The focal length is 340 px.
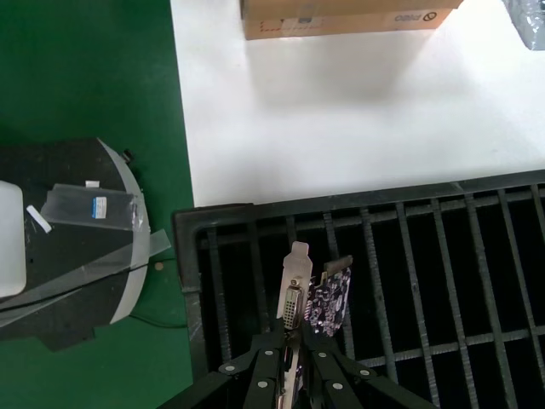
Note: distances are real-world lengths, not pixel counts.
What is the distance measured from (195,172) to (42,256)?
2.145ft

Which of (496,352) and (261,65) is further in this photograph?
(261,65)

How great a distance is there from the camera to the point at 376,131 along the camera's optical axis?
489 mm

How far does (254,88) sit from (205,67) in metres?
0.076

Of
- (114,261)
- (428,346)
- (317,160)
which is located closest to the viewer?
(428,346)

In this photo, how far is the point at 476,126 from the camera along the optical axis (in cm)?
50.5

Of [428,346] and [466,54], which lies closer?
[428,346]

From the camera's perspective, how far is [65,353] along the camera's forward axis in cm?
107.0

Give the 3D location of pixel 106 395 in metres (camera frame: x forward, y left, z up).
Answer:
(1.065, 0.544, -0.611)

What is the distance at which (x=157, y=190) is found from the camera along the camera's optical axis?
45.92 inches

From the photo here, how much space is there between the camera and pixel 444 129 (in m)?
0.499

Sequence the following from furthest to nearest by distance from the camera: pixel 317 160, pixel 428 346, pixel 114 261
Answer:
pixel 114 261 → pixel 317 160 → pixel 428 346

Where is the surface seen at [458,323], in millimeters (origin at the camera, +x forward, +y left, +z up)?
(320, -178, -113)

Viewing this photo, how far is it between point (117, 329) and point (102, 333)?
5.0 cm

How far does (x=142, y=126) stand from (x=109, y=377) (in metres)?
0.852

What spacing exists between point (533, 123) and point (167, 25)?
1232 millimetres

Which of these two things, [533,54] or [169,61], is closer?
[533,54]

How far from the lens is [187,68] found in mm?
476

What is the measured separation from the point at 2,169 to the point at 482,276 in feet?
3.572

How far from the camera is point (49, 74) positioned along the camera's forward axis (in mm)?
1191

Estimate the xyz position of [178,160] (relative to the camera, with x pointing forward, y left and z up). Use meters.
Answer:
(1.188, 0.341, 0.164)

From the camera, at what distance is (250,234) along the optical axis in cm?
30.6

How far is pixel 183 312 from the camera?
1119 millimetres
